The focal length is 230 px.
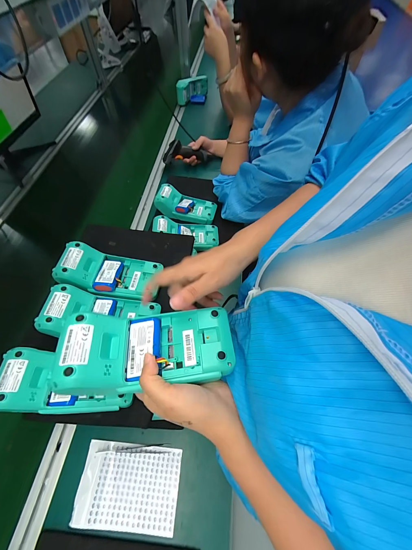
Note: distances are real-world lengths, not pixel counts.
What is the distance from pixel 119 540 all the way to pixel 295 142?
73.9 centimetres

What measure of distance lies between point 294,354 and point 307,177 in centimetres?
29.6

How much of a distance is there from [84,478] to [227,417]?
36.2 centimetres

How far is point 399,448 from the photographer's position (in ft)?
0.396

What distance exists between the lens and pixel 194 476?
1.325ft

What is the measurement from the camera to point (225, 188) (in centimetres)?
63.5

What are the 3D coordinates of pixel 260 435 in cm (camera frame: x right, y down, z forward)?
(4.3, 12.7, 18.5)

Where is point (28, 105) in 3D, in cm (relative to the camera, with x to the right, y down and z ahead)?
(-64.9, -61.9, 85.6)

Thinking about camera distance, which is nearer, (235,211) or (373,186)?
(373,186)

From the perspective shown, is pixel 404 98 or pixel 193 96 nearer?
pixel 404 98

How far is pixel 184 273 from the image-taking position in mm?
272

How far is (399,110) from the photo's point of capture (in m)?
0.197

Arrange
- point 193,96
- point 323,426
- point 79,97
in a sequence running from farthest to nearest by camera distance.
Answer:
point 79,97 > point 193,96 > point 323,426

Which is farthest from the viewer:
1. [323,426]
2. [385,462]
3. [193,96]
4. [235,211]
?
[193,96]

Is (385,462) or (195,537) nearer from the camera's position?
(385,462)

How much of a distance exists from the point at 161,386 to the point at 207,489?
1.063ft

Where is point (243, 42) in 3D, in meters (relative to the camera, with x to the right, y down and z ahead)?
(0.066, -0.404, 0.408)

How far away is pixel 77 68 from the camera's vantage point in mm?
1166

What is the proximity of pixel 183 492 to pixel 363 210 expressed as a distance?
493 millimetres

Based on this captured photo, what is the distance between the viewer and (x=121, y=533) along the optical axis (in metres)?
0.362

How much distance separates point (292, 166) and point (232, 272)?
0.322 meters

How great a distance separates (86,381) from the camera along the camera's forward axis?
21.2 centimetres

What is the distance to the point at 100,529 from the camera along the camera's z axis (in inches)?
14.24
